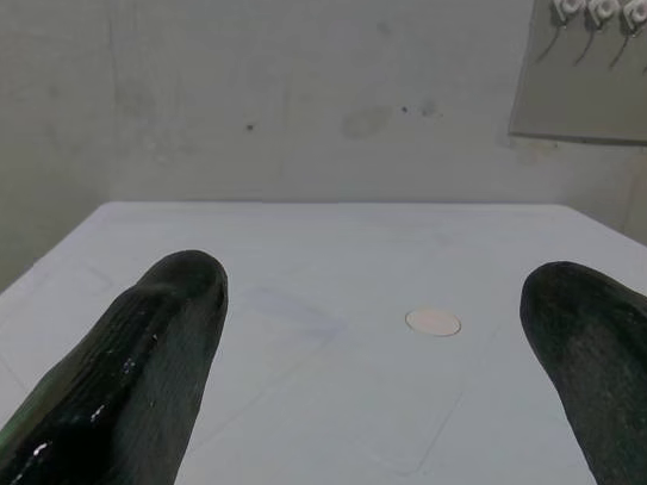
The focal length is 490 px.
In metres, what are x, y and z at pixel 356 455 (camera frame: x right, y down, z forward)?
(0.019, 0.120, 0.271)

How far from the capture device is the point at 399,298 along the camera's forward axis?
46.0 centimetres

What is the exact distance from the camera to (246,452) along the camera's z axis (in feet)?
0.894

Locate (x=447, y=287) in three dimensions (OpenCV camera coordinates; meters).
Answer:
(0.126, 0.046, 0.489)

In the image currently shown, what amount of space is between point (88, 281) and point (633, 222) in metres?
0.900

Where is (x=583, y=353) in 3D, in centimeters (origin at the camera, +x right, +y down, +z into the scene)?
(4.4, 1.9, 8.0)

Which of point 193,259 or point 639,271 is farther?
point 639,271

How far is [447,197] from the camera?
0.827 meters

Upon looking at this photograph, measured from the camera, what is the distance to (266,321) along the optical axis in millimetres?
412

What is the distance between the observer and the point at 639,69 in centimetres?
76.7

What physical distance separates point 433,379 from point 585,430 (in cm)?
27.1

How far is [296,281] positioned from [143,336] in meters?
0.423

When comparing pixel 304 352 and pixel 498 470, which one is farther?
pixel 304 352

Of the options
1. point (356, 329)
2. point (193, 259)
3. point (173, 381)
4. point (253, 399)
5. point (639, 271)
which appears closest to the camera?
point (173, 381)

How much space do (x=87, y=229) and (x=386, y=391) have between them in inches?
18.96

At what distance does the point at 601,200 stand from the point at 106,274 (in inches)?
31.94

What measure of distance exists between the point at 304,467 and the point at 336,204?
0.566 metres

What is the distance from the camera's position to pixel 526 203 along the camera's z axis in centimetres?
84.1

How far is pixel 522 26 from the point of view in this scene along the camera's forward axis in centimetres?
72.2

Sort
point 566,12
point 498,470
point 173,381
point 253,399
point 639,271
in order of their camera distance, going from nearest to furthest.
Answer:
1. point 173,381
2. point 498,470
3. point 253,399
4. point 639,271
5. point 566,12

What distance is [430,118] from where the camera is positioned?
2.550ft

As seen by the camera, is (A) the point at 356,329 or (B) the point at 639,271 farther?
(B) the point at 639,271

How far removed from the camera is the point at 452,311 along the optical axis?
441mm
